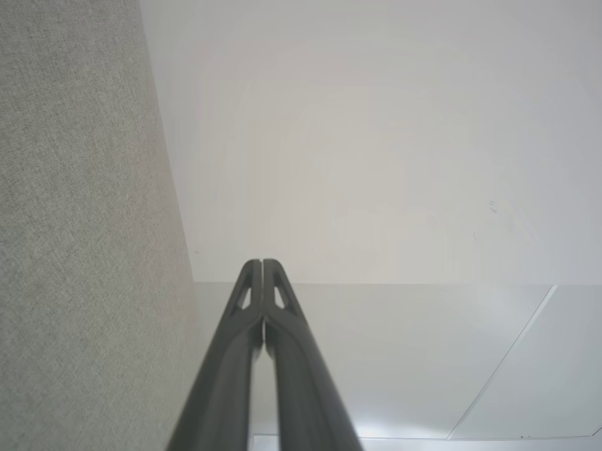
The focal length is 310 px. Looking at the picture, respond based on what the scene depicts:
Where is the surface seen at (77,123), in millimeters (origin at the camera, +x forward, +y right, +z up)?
(178, -144, 66)

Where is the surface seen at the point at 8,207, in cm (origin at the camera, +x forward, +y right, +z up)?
(13.0, -14.2, 0.8)

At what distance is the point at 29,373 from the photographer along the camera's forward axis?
148 millimetres

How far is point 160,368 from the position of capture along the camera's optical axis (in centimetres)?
33.5

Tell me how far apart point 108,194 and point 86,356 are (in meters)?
0.117

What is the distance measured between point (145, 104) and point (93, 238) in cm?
16.2

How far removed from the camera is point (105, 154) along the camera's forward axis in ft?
0.694

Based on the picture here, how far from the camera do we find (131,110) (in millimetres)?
255

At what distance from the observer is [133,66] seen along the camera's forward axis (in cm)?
26.1

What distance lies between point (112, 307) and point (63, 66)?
0.572 ft

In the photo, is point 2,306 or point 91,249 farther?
point 91,249

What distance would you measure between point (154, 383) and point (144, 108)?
0.966 ft

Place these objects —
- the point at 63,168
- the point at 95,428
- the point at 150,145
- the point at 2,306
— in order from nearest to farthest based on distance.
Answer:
the point at 2,306
the point at 63,168
the point at 95,428
the point at 150,145

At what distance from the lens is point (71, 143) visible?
174mm

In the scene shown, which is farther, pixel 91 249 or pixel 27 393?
pixel 91 249

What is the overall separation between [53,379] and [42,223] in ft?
0.313

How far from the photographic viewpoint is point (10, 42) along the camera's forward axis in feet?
0.412

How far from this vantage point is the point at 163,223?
13.50 inches

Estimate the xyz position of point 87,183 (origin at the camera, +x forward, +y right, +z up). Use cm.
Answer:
(19.1, -14.5, 2.9)

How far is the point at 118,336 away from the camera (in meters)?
0.237

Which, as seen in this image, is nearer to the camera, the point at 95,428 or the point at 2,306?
the point at 2,306

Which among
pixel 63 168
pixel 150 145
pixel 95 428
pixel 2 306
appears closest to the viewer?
pixel 2 306
